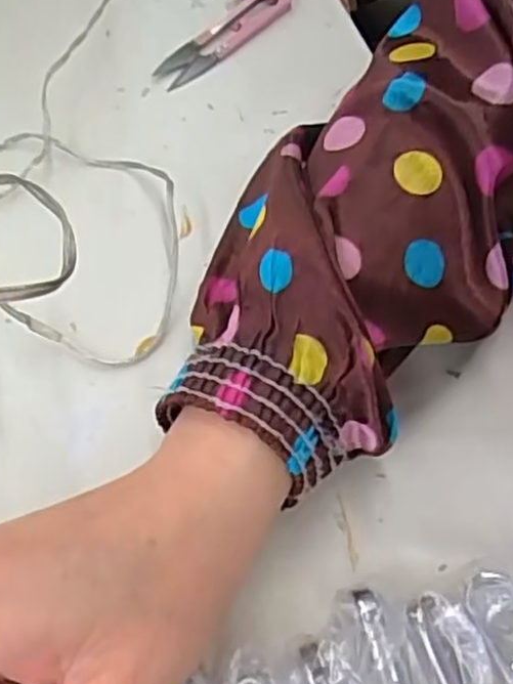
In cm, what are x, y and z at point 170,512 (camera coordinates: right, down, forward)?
(-2.4, 4.7, 20.7)

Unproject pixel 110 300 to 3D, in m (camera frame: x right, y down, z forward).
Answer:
(-0.064, -0.018, 0.322)

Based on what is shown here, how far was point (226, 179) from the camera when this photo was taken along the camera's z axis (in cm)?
36.3

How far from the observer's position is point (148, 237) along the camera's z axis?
342mm

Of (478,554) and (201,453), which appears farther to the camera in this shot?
(478,554)

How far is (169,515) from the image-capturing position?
8.12 inches

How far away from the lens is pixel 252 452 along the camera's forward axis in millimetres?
224

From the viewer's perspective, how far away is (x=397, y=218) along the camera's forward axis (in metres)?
0.266

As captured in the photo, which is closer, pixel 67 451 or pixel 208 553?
pixel 208 553

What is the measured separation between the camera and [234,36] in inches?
16.48

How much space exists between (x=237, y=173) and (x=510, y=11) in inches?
5.71

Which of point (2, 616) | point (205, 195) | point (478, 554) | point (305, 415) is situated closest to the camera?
point (2, 616)

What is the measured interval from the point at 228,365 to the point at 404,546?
3.50 inches

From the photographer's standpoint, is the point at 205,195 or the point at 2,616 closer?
the point at 2,616

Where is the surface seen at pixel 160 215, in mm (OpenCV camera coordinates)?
(-46, -60, 347)

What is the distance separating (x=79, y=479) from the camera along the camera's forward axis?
27.6 cm

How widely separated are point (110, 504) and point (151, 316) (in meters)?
0.123

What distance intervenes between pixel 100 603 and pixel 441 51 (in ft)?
0.748

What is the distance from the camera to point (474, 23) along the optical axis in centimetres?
27.0

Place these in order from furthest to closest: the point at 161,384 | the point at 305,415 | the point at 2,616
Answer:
the point at 161,384
the point at 305,415
the point at 2,616

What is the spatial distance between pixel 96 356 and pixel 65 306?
0.105ft

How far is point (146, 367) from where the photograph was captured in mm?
300
